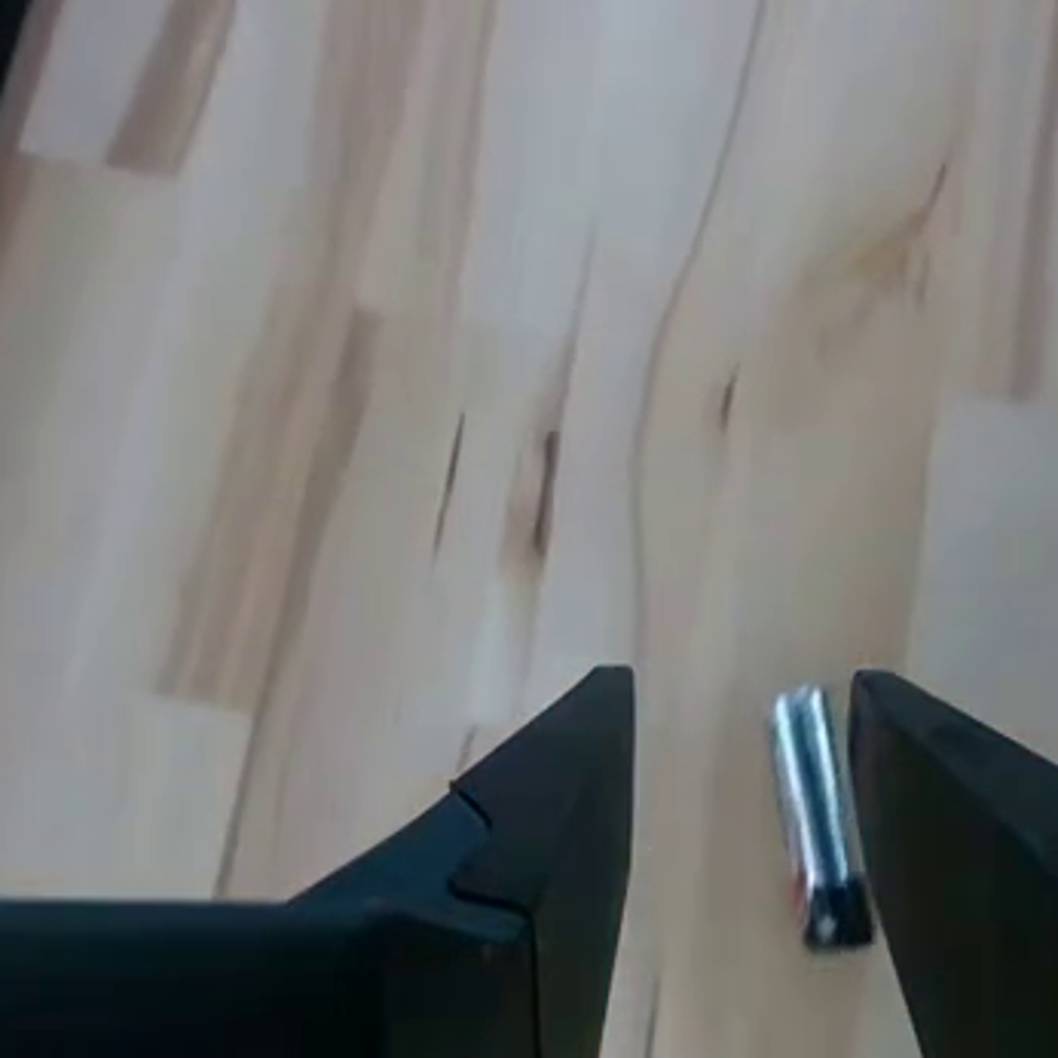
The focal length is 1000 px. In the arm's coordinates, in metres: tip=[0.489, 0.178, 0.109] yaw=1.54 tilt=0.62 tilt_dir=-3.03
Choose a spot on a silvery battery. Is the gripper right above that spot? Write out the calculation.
Silvery battery: at (811, 814)
Where the gripper would land: (759, 774)
Offset right in the picture ≈ 0.010 m
Offset up in the picture ≈ -0.008 m
Picture right, in the arm's axes = (cos(yaw), sin(yaw)) = (cos(1.54), sin(1.54)) = (0.031, 1.000)
Picture up, in the arm's axes = (-sin(yaw), cos(yaw)) = (-1.000, 0.031)
Move = offset right * picture right + offset up * picture up = 0.010 * (0.031, 1.000) + (-0.008) * (-1.000, 0.031) = (0.008, 0.010) m
New position = tip + move = (0.489, 0.178) + (0.008, 0.010) = (0.497, 0.188) m
Distance to move = sqrt(0.008^2 + 0.010^2) = 0.013 m
Lined up (within 0.02 m)? 0.013 < 0.02, so yes
